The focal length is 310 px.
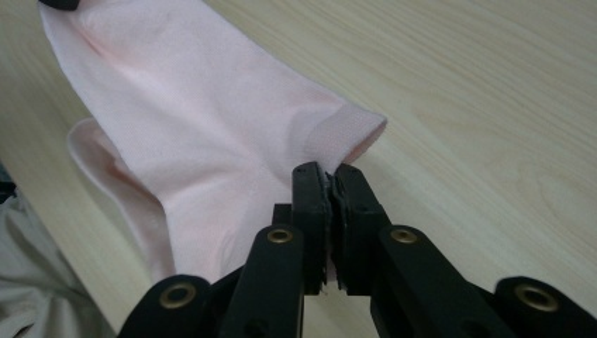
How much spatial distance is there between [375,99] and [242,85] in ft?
0.463

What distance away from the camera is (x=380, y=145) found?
8.57 inches

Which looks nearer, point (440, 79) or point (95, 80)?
point (95, 80)

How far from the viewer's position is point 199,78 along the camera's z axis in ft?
0.418

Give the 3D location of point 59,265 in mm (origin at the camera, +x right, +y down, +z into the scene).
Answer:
(-201, 82, 257)

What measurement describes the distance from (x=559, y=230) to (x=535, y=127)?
7.3 cm

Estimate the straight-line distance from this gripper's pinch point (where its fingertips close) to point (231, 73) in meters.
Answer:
0.057

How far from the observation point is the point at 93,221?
0.207 m

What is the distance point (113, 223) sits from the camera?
206 millimetres

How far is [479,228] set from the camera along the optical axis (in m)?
0.194

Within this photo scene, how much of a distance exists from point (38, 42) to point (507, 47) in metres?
0.399

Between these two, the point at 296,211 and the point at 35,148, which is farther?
the point at 35,148

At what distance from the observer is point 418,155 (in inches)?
8.42

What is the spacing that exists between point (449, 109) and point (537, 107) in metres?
0.064

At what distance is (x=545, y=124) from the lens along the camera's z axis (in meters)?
0.218

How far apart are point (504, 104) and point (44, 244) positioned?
0.385 metres

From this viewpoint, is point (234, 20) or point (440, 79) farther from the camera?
point (234, 20)

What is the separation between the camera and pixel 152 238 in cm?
19.5

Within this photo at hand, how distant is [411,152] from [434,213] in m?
0.044

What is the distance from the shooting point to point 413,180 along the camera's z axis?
8.16 inches

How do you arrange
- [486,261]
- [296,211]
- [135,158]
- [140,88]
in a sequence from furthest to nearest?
[486,261] → [140,88] → [135,158] → [296,211]

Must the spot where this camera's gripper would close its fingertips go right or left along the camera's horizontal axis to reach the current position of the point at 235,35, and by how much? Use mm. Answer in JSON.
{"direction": "left", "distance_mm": 34}

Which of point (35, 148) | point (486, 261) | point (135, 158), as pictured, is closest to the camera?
point (135, 158)

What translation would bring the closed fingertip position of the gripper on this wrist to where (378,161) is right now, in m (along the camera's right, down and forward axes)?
(0.047, -0.012, 0.101)

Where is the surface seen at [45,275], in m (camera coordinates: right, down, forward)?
(-0.208, 0.088, 0.251)

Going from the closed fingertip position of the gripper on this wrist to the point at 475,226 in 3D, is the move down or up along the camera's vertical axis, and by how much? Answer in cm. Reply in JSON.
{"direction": "down", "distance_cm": 3.0}

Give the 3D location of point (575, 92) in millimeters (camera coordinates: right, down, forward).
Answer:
(207, -57, 227)
